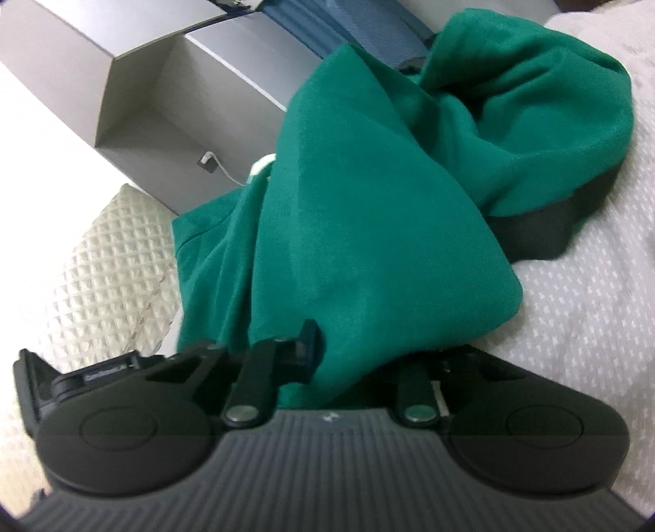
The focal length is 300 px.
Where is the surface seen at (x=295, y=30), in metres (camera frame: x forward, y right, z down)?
(1.465, -0.232, -1.408)

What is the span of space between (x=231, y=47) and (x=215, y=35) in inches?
4.20

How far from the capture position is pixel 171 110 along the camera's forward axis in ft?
3.67

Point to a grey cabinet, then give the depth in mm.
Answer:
(163,102), 1087 mm

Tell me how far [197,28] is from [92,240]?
3.263ft

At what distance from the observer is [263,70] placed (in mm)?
1121

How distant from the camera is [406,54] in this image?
1004mm

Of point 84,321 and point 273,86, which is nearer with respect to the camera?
point 84,321

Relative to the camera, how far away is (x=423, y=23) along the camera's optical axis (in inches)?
52.06

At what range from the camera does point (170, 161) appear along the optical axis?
115.9cm

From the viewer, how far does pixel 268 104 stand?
107.1 cm

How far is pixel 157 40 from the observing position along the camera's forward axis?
2.479 ft

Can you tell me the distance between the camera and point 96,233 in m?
0.81

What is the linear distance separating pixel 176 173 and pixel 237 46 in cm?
65.3

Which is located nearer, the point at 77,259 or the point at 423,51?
the point at 77,259

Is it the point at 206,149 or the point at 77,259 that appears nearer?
the point at 77,259

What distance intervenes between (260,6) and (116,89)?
115.9 cm

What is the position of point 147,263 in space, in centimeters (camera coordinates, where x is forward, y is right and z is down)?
(90.7, -65.0, 2.3)
